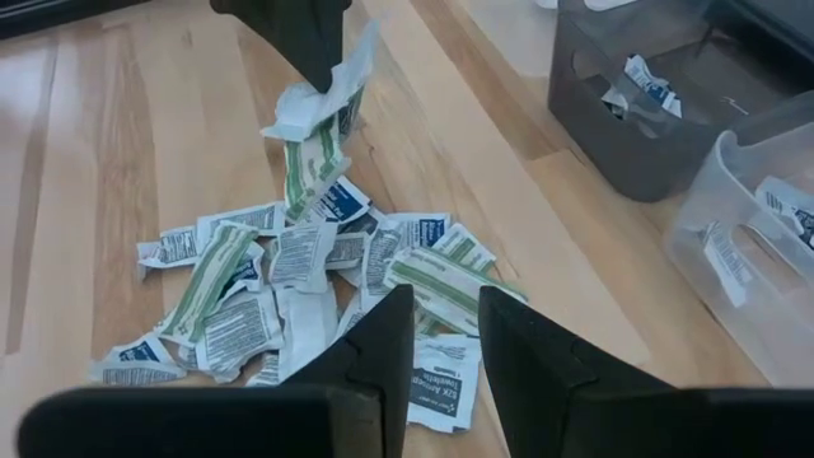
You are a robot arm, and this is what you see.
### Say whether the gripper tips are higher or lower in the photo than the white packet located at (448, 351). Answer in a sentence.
In the photo, the gripper tips appear higher than the white packet located at (448, 351).

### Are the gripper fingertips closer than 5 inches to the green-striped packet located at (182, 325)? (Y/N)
N

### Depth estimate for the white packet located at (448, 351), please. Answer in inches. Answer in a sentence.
Relative to the camera, the white packet located at (448, 351) sits at a depth of 9.0 inches.

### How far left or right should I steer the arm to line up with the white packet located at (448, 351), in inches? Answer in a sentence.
The left/right gap between the gripper fingers and the white packet located at (448, 351) measures 0.5 inches to the right.

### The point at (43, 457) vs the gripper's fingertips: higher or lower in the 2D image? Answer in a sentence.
The point at (43, 457) is lower in the 2D image.

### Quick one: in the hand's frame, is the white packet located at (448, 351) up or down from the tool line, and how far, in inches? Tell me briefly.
Shift 3.4 inches down.

